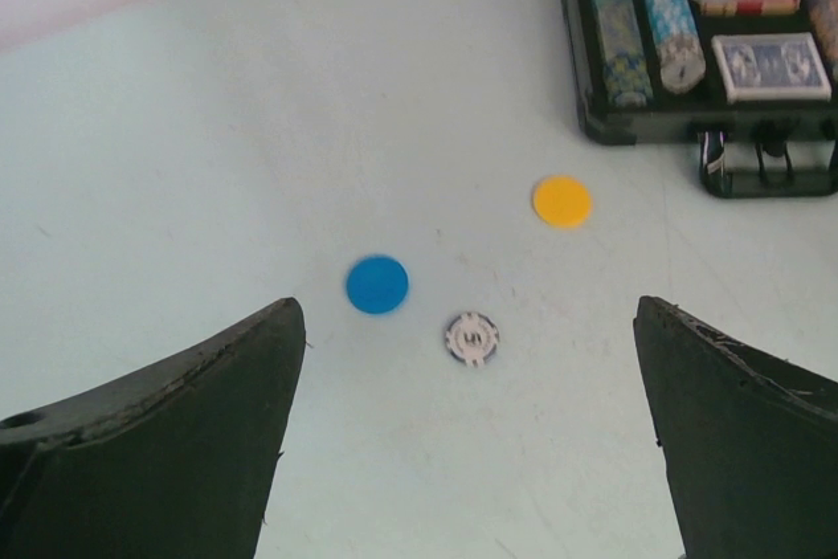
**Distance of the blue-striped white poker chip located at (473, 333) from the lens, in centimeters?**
Somewhere near 44.1 cm.

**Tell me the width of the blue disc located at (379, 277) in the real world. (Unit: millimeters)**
About 50 mm across.

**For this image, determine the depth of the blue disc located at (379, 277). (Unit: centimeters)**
Its depth is about 46.3 cm.

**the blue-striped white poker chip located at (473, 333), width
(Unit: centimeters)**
Close to 4.1 cm.

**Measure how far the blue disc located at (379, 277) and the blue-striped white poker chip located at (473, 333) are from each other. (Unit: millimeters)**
Looks like 90 mm.

